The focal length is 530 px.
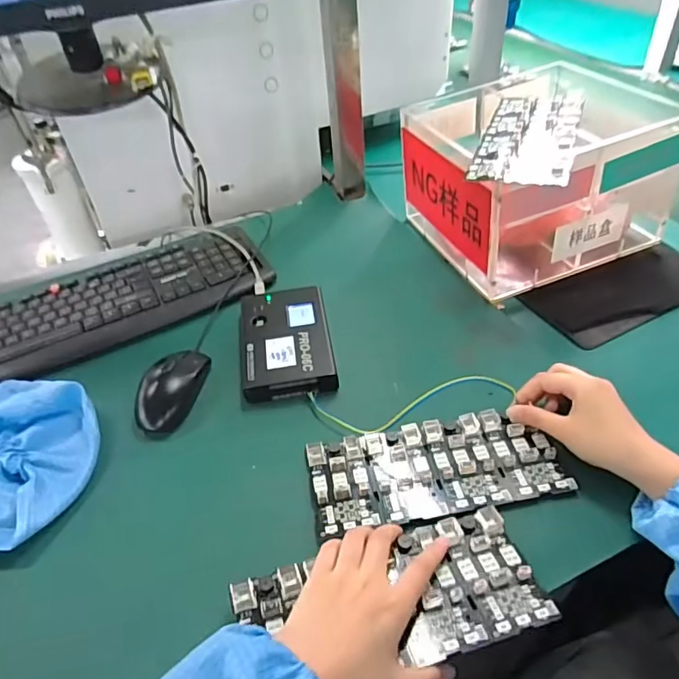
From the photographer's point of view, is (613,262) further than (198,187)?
No

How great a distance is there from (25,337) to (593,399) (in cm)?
62.5

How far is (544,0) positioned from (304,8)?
0.761 metres

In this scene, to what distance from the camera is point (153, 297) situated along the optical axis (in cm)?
66.9

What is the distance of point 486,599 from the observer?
0.379 m

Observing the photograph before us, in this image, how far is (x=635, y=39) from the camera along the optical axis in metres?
1.155

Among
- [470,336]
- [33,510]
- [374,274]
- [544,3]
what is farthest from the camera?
[544,3]

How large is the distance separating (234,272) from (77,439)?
0.287 metres

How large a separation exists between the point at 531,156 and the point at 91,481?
1.865 feet

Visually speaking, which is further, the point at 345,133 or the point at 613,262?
the point at 345,133

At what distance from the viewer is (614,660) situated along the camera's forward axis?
56.8 centimetres

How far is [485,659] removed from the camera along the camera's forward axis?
78.2 cm

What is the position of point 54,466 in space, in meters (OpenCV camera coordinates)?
(-0.275, 0.123, 0.496)

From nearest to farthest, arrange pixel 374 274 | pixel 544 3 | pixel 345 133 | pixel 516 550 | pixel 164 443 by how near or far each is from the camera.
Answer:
pixel 516 550 < pixel 164 443 < pixel 374 274 < pixel 345 133 < pixel 544 3

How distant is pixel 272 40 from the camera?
85.1cm

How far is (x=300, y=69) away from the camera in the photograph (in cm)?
89.2

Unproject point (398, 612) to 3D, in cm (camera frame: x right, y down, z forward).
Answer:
(4.0, 18.5, 34.5)

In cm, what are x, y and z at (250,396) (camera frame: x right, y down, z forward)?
(-9.4, 6.0, 54.8)

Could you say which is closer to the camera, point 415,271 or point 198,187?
point 415,271

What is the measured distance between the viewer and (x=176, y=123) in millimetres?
719

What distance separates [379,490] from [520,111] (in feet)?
1.610

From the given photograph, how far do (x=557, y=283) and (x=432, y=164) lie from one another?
0.229m

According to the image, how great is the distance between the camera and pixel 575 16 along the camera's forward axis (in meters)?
1.259
